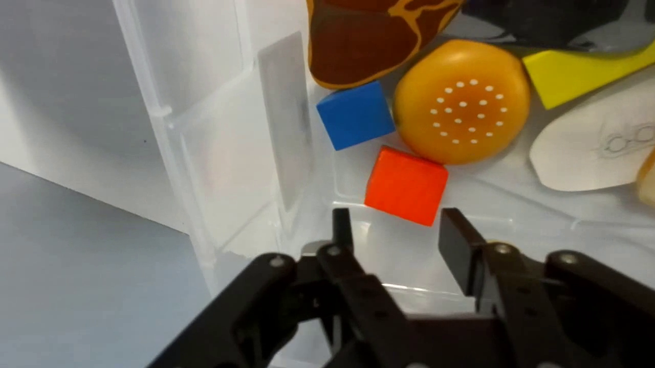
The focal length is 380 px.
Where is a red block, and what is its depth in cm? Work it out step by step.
Location: (407, 185)
Opposite edges: (371, 174), (442, 198)
Apparent span = sqrt((442 - 371)^2 + (198 - 174)^2) = 75 px
Physical span: about 4.5 cm
Depth = focal length * physical span / apparent span = 380 * 4.5 / 75 = 22.8 cm
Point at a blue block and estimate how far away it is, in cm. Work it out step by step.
Location: (356, 114)
Opposite edges: (324, 125), (387, 104)
Apparent span = sqrt((387 - 324)^2 + (125 - 104)^2) = 66 px
Physical span: about 3.7 cm
Depth = focal length * physical span / apparent span = 380 * 3.7 / 66 = 21.3 cm
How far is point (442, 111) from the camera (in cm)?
19.5
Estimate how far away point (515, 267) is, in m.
0.114
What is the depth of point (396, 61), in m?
0.191
